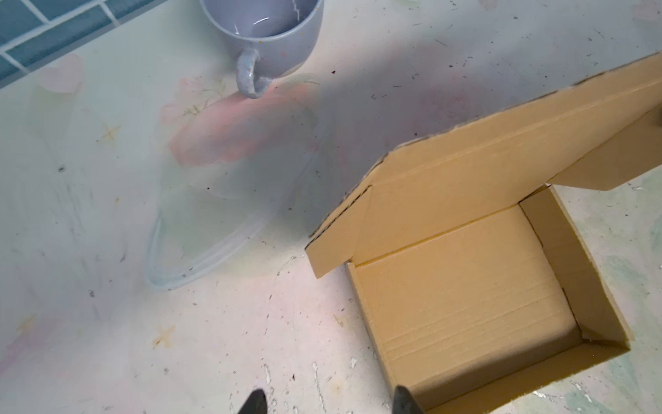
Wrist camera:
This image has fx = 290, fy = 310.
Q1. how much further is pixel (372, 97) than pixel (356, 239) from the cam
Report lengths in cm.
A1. 13.3 cm

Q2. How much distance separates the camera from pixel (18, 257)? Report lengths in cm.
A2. 29.6 cm

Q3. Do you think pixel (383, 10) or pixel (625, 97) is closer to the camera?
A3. pixel (625, 97)

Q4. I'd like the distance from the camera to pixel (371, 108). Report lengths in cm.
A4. 35.0 cm

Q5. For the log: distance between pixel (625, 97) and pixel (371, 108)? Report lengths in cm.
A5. 22.5 cm

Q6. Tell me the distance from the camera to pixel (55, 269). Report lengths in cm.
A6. 29.4 cm

